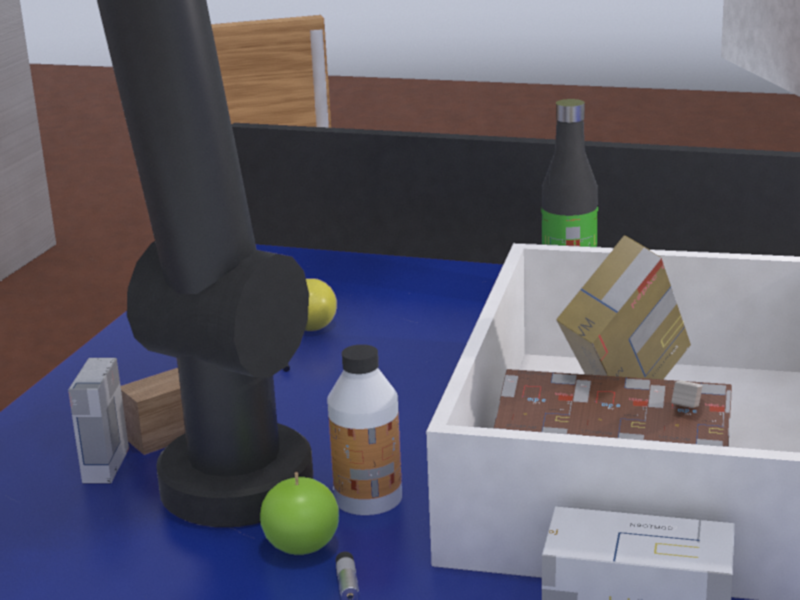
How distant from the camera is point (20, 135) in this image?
4020 millimetres

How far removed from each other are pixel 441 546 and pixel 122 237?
11.021 feet

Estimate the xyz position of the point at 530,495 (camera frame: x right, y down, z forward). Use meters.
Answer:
(0.098, 0.147, 1.041)

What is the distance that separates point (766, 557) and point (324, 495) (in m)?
0.340

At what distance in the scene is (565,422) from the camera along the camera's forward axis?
1.145 metres

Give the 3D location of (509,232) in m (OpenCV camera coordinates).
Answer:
(0.139, -0.086, 1.756)

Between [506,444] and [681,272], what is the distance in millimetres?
402

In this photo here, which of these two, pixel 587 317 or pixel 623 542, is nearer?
pixel 623 542

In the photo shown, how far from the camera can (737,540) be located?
1.014 metres

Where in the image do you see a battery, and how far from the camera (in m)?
(347, 576), 1.054 m

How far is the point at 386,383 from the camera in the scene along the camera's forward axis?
44.95 inches

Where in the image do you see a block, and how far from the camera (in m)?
(686, 394), 1.126 m

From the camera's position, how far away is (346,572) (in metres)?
1.059

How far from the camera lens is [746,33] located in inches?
230.33

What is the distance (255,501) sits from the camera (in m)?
1.142

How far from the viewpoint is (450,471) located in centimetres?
105.0

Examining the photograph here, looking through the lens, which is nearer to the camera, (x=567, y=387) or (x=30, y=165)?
(x=567, y=387)

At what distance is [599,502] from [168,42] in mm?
460
